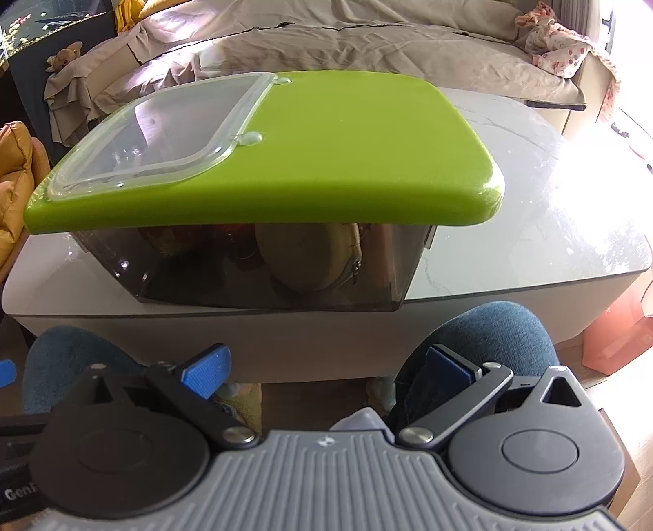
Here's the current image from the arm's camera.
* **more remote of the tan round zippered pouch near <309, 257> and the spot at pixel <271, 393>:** the spot at pixel <271, 393>
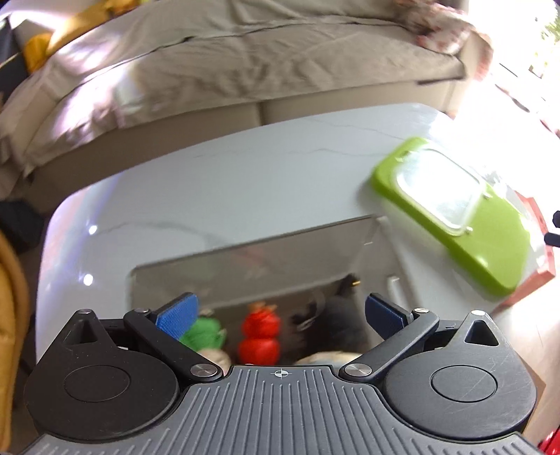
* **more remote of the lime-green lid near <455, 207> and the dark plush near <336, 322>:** the lime-green lid
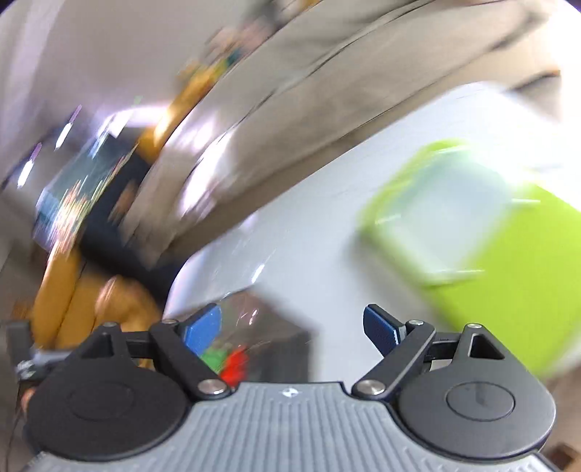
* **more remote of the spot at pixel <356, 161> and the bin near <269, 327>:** the spot at pixel <356, 161>
